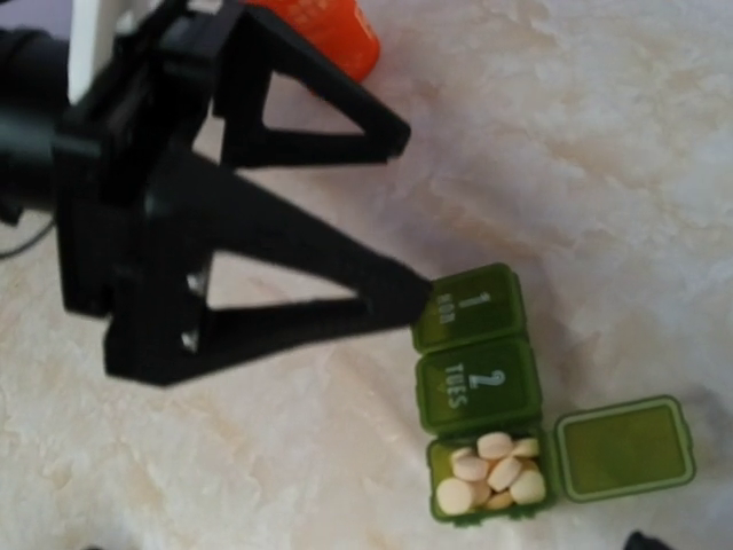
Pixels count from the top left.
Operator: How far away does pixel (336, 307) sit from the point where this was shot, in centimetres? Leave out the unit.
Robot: 16.1
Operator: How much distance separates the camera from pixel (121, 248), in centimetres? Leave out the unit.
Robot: 14.4
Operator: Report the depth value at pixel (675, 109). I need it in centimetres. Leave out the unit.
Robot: 22.9
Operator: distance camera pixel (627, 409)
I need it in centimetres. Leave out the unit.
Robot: 17.2
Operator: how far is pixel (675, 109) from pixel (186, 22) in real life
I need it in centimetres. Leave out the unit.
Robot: 20.0
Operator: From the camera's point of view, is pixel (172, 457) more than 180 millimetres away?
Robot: Yes.
